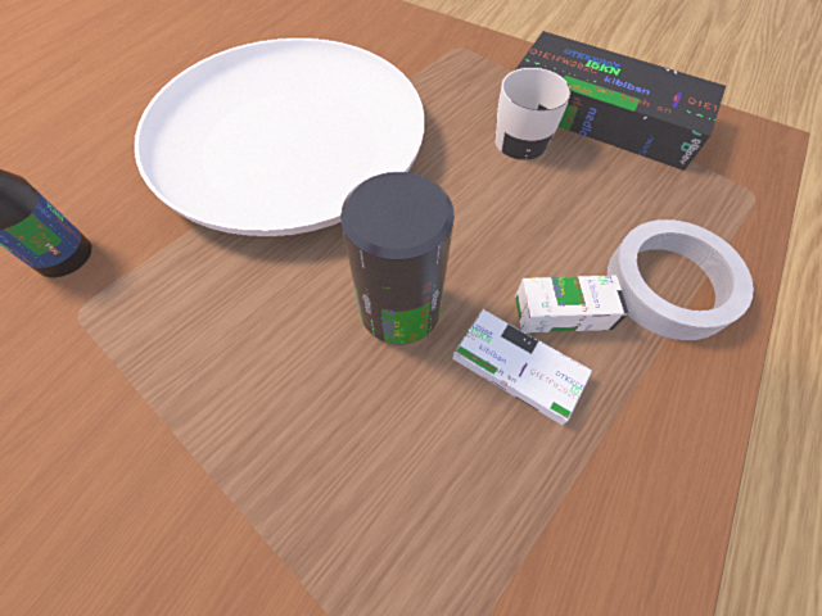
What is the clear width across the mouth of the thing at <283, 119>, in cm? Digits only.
26.6
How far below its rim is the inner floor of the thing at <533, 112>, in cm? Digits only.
5.6
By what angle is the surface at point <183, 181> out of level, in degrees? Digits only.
22
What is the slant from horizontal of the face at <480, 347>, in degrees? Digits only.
0
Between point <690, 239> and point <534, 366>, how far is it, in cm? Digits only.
18.6
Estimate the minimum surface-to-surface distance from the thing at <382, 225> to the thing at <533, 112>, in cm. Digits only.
17.3
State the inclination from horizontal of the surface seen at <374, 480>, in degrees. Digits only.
0
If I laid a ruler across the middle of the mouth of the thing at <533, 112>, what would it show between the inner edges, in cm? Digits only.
6.1
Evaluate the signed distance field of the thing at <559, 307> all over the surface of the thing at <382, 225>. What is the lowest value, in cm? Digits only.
6.4
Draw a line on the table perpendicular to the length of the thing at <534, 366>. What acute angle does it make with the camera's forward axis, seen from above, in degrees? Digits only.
34
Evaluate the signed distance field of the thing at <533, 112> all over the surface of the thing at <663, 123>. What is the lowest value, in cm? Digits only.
1.0
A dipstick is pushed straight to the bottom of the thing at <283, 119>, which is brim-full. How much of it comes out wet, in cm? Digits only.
3.2
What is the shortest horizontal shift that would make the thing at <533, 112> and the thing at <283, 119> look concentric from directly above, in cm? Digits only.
24.0
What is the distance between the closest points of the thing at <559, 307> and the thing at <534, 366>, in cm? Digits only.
0.6
